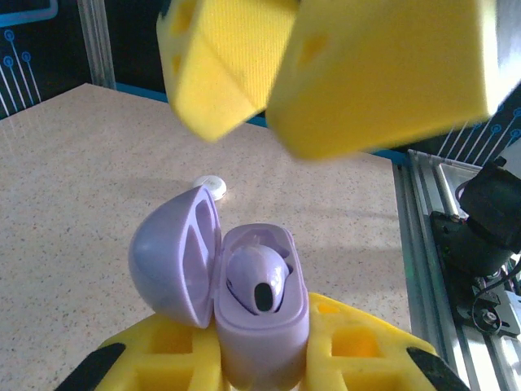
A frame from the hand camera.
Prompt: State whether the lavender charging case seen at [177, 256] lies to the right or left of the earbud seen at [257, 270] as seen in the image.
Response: left

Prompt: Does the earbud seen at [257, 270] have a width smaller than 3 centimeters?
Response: yes

